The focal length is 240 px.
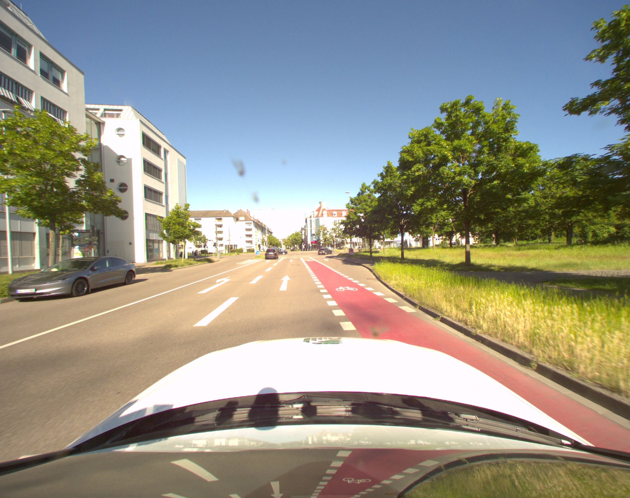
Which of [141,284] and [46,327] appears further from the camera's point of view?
[141,284]

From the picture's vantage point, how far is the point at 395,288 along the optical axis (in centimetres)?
823

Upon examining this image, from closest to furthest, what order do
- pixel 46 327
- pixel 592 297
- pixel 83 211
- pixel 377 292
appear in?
pixel 592 297 < pixel 46 327 < pixel 377 292 < pixel 83 211

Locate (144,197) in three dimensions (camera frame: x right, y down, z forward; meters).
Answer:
(-23.63, -6.73, 31.95)

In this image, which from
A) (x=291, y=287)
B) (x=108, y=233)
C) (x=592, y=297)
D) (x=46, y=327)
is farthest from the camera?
(x=108, y=233)

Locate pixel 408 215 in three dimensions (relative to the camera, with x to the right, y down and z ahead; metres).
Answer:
(8.23, -2.94, 21.82)

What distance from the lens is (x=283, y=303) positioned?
22.4ft

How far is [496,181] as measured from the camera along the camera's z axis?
1147 cm

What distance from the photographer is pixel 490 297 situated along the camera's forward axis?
15.8ft

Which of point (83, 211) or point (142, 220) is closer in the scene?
point (83, 211)

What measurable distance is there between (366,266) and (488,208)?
8910 mm

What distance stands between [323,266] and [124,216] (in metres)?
13.9

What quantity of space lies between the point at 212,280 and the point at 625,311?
13.8 m

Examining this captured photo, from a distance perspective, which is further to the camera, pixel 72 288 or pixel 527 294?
pixel 72 288

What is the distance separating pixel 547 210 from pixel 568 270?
458 cm

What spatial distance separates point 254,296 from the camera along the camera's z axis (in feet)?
26.0

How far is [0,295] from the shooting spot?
845cm

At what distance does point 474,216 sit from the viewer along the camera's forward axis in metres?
13.3

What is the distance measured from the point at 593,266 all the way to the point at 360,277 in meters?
9.70

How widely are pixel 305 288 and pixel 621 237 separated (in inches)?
1107

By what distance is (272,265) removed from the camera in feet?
77.4

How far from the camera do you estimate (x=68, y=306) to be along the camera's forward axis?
7108 mm

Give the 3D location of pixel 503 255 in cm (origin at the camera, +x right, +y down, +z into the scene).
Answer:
(1480, 59, 1890)
